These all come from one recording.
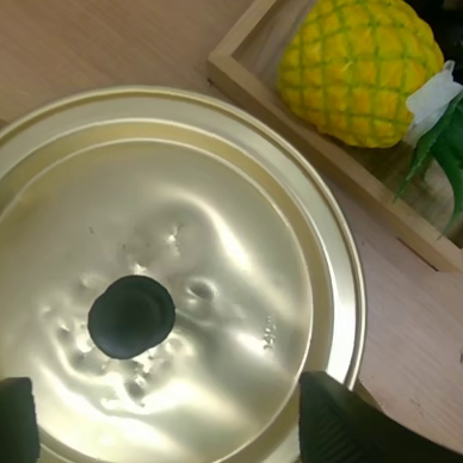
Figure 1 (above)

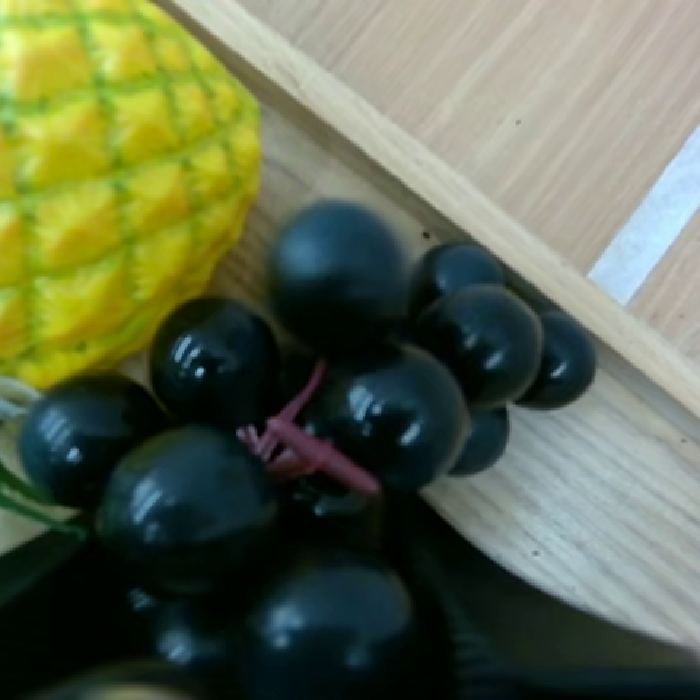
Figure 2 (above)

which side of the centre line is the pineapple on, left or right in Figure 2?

Left.

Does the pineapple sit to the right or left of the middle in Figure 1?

Right.

